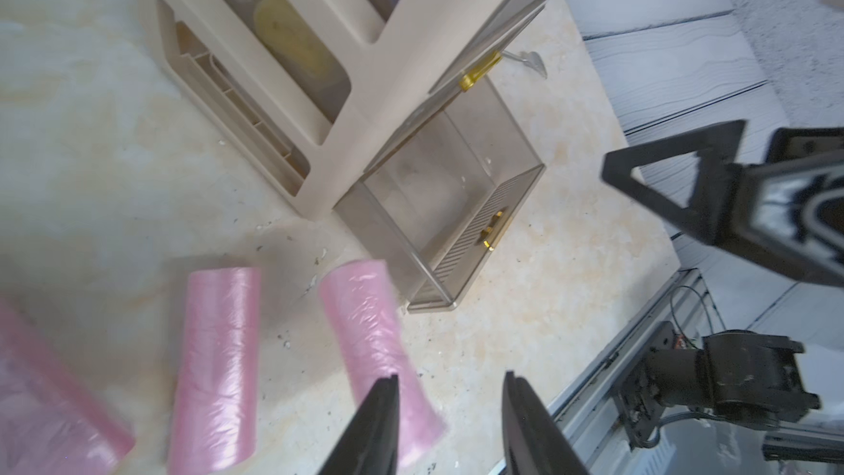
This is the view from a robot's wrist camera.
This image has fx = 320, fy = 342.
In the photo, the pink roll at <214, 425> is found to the left of the gripper.
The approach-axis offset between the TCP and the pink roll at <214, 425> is 4.0cm.
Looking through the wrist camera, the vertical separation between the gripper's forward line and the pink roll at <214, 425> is 8.7cm down.
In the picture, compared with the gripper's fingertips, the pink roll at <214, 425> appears lower.
